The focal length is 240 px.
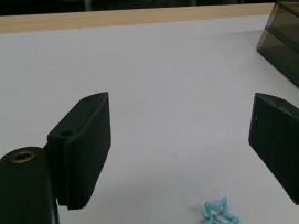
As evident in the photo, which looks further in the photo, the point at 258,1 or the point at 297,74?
the point at 258,1

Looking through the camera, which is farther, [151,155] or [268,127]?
[151,155]

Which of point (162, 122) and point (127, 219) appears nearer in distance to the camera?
point (127, 219)

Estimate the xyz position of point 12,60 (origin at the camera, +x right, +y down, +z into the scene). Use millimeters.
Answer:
(-152, -58, 275)

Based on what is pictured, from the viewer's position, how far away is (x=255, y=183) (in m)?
0.185

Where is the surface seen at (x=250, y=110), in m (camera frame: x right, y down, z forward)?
(0.106, -0.001, 0.242)

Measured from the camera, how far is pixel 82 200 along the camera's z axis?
3.05 inches

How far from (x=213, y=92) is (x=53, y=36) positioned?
21.7 centimetres

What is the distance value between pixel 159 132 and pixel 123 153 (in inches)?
1.51

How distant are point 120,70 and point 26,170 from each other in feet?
0.722

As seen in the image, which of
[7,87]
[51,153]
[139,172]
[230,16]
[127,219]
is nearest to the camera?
[51,153]

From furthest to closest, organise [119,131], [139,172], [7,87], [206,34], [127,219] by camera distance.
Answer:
[206,34] → [7,87] → [119,131] → [139,172] → [127,219]

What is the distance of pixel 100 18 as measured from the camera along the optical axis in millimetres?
381

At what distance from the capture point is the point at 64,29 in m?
0.342

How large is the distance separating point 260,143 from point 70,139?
75 mm

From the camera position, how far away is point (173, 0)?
1.955 metres

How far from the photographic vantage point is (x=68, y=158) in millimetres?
72

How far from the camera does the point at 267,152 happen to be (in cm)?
9.4

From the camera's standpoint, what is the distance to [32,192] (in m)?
0.058

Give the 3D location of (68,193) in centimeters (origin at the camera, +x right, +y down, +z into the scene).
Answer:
(-2.5, 2.5, 7.6)

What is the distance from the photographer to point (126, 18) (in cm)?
39.1

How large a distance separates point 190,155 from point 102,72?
13.8cm

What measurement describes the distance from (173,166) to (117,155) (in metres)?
0.046
